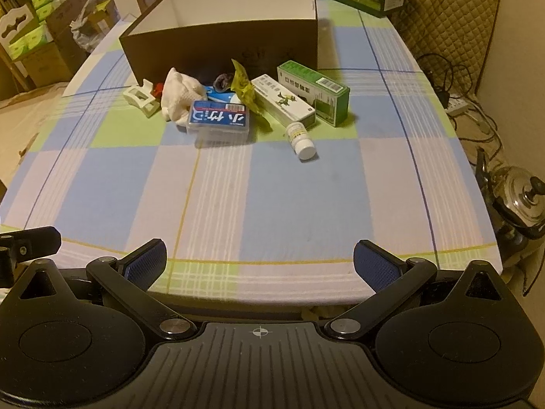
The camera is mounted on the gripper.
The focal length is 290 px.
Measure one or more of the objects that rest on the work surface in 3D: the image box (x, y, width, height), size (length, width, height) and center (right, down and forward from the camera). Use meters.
white plastic object: [286, 122, 30, 39], [0.048, 0.025, 0.025], [0.036, -0.080, 0.374] m
clear plastic container: [187, 100, 63, 47], [0.079, 0.050, 0.045], [-0.070, -0.110, 0.389] m

